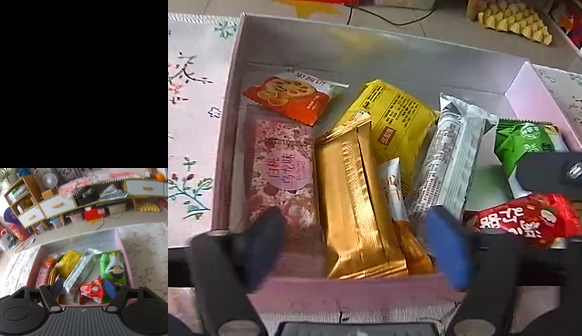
Input: How much more distant than the gold pack @ (357, 208) is pixel (452, 12)? [inches] Roughly is fine.
Output: 38
Input: What's the depth of the pink box @ (349, 285) in this frame? [inches] Roughly is fine.
Output: 6
Input: If you measured straight from the pink box @ (349, 285) to the pink pack @ (282, 180) with a ruler, what would you get? [inches] Roughly is fine.
Output: 3
Input: Compute the depth of the pink pack @ (282, 180) in camera coordinates. [inches] Roughly is fine.
Output: 8
Input: Could you estimate how far pixel (359, 320) is from the camera? [inches] Roughly is fine.
Output: 8
Input: What's the spatial distance between pixel (388, 39) and the gold pack @ (357, 208)? [inches] Roughly is fine.
Output: 6
Input: Is pixel (388, 39) farther from the camera than pixel (322, 271), or is it the other way around?
Output: pixel (388, 39)
